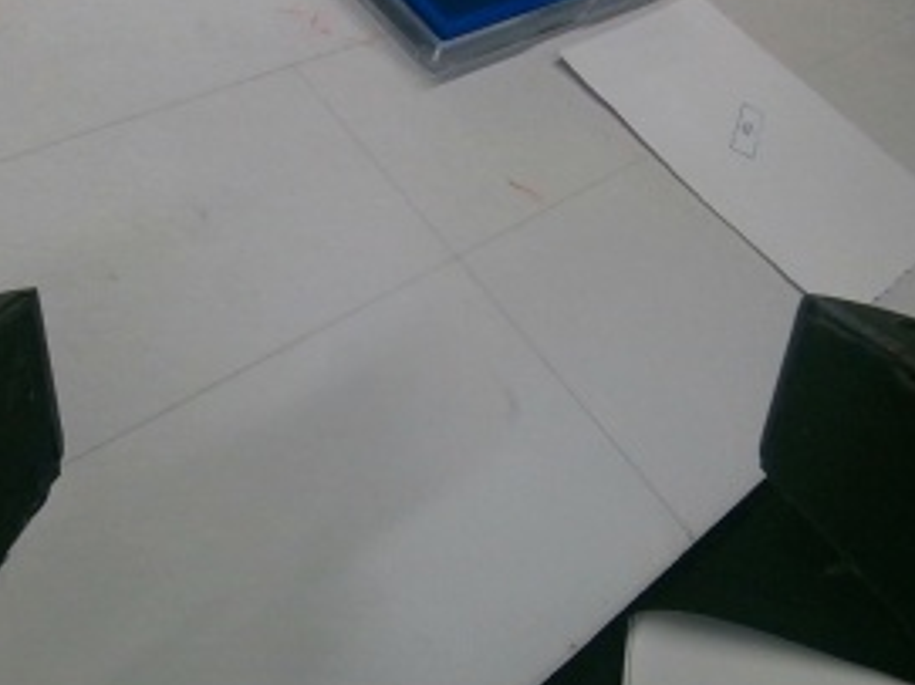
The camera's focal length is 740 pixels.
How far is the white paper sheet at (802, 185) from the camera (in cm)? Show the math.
Physical size: about 14.6 cm
Endpoints: (618, 27), (902, 271)
Size in the image = sqrt((902 - 618)^2 + (271 - 27)^2) = 374 px
Distance = focal length * physical size / size in the image = 740 * 14.6 / 374 = 28.9 cm
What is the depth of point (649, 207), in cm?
25.7
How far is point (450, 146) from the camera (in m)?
0.250
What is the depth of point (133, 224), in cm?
20.9
